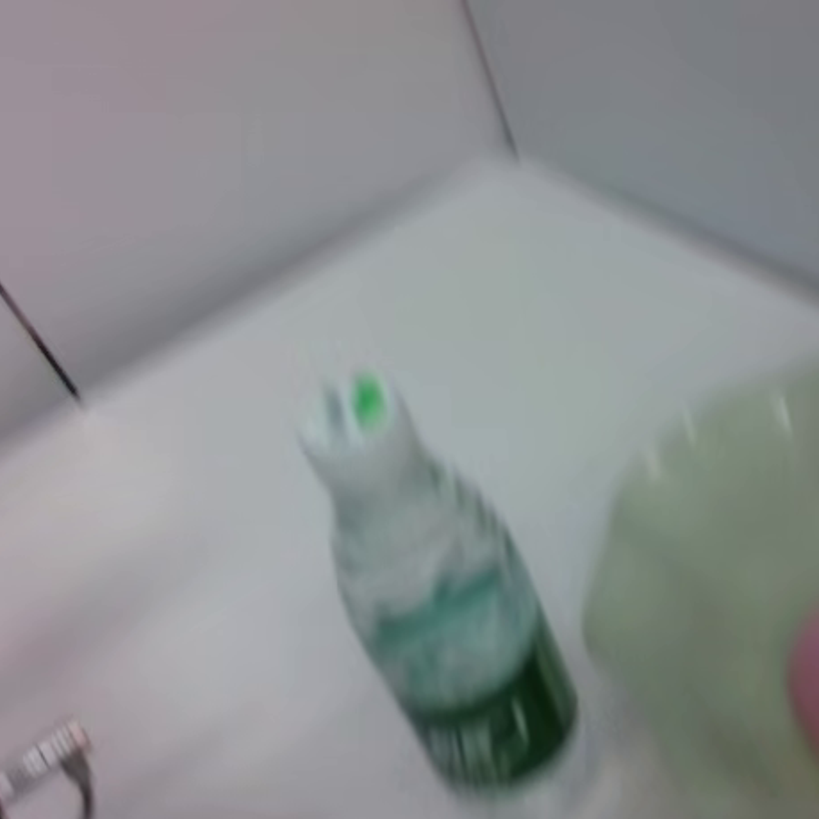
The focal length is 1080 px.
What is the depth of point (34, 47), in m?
0.639
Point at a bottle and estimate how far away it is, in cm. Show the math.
Pixel: (439, 596)
Opposite edges: (363, 641), (523, 569)
Apparent size = √((523 - 363)² + (641 - 569)²) = 175 px
Real size ≈ 5.5 cm
Distance from the camera = focal length × real size / apparent size = 1080 × 5.5 / 175 = 33.9 cm
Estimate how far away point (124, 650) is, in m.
0.533
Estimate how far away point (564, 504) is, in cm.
51.8
